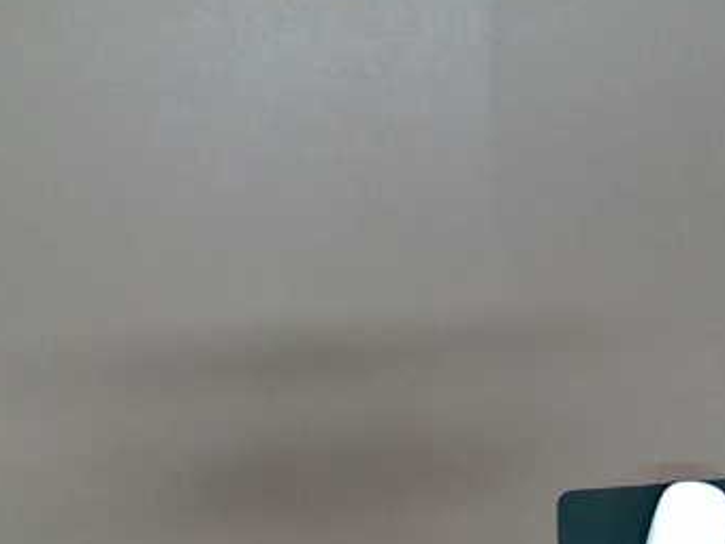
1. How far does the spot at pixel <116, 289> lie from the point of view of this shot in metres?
0.581
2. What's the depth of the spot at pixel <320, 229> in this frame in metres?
0.579
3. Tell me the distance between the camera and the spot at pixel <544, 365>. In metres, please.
0.597
